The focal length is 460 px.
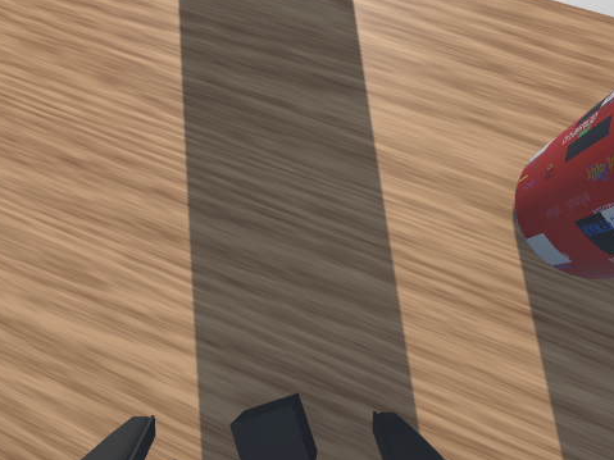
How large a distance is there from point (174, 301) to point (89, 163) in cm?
7.0

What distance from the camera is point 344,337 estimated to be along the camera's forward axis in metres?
0.170

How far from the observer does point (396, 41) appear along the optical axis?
0.188m

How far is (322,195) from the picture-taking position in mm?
180

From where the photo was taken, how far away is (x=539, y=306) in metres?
0.166

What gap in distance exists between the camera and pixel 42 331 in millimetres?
180

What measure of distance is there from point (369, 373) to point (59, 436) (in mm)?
123

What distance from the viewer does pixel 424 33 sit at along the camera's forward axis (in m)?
0.187

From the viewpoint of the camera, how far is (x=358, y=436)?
0.536 ft

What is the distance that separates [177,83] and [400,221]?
0.356 ft

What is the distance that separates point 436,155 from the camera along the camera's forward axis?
179 millimetres

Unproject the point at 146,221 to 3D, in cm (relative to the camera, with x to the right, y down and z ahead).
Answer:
(-6.5, -0.4, 18.4)

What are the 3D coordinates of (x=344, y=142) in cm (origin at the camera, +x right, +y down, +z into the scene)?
(1.5, -3.4, 18.2)
